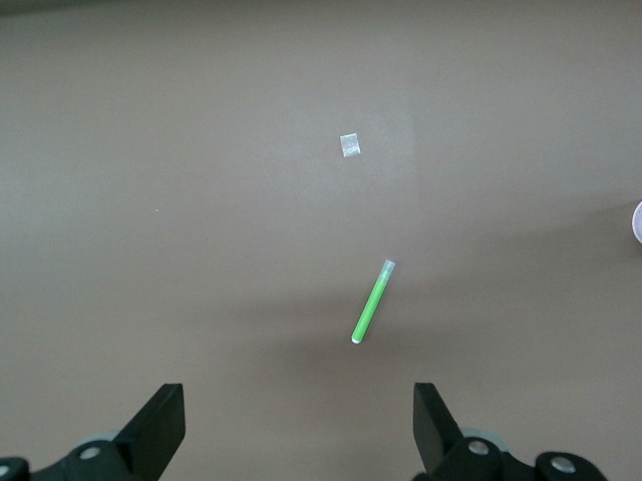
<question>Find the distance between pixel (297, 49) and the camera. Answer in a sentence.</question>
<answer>The depth is 21.6 inches.</answer>
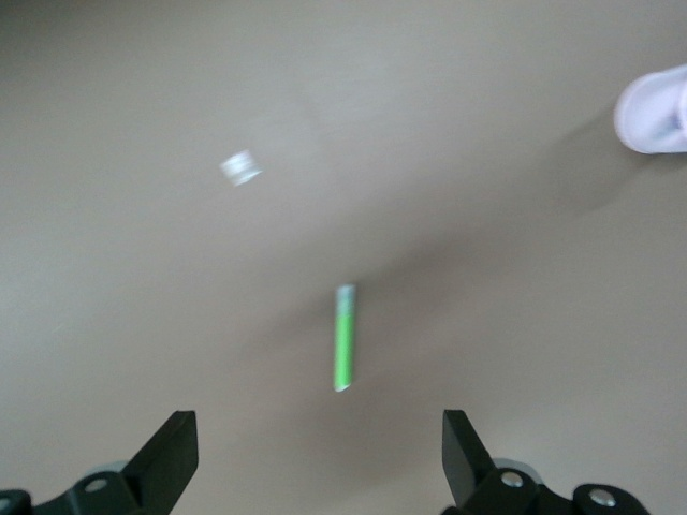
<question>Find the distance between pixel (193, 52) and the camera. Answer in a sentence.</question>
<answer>The depth is 17.1 inches.</answer>
